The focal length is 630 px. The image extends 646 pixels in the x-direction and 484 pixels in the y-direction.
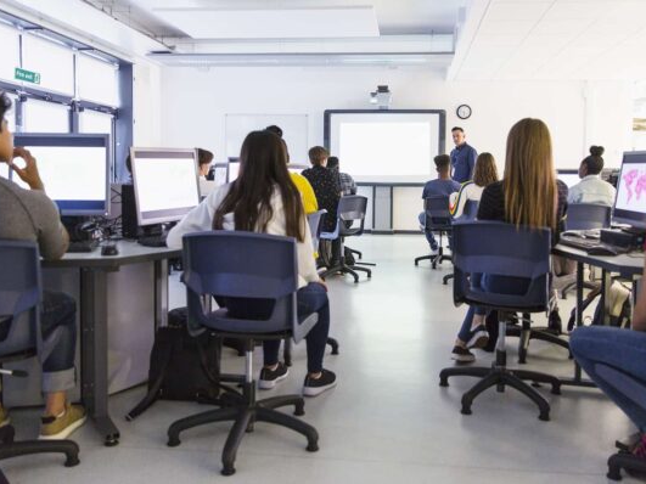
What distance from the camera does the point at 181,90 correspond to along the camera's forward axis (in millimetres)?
10883

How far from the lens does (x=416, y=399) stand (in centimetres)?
288

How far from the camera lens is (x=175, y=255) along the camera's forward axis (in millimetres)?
2726

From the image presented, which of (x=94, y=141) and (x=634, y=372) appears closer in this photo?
(x=634, y=372)

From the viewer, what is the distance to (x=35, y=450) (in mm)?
2181

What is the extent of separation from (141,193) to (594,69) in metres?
7.69

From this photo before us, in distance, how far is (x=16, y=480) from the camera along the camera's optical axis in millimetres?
2139

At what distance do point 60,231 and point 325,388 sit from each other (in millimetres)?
1383

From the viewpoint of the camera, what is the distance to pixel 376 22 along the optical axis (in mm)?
8005

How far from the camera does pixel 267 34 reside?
28.3 ft

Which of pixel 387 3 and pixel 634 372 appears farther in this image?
pixel 387 3

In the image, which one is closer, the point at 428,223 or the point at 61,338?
the point at 61,338

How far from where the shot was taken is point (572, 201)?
4496 mm

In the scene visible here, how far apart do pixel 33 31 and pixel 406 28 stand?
501cm

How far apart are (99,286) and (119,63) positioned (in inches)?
335

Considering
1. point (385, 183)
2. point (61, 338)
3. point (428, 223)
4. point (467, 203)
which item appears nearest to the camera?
point (61, 338)

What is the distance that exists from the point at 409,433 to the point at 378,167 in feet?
26.8

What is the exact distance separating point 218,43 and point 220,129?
4.61 ft

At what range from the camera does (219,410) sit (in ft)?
8.02

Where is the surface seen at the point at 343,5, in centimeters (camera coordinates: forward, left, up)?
(717, -24, 267)

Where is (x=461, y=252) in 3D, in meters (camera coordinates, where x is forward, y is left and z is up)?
(2.73, -0.60, -0.05)

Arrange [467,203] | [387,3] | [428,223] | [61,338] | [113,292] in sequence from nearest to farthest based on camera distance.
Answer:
[61,338], [113,292], [467,203], [428,223], [387,3]

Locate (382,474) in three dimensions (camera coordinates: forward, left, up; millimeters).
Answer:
(2142, -202, -789)
